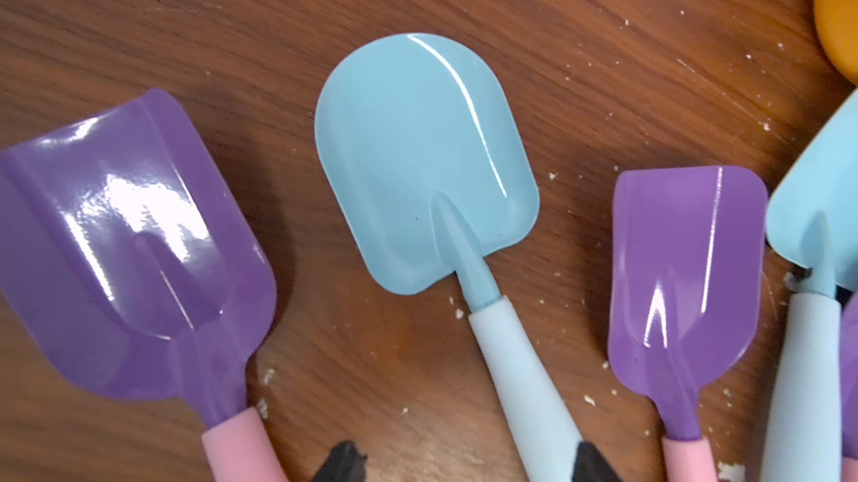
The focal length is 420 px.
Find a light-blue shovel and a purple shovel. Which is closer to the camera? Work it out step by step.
Light-blue shovel: at (426, 167), depth ≈ 16.2 cm
Purple shovel: at (111, 244), depth ≈ 13.5 cm
Compare the depths: 13.5 < 16.2
Closer: purple shovel
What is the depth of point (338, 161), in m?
0.156
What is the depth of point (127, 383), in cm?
13.7
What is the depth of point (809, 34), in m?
0.213
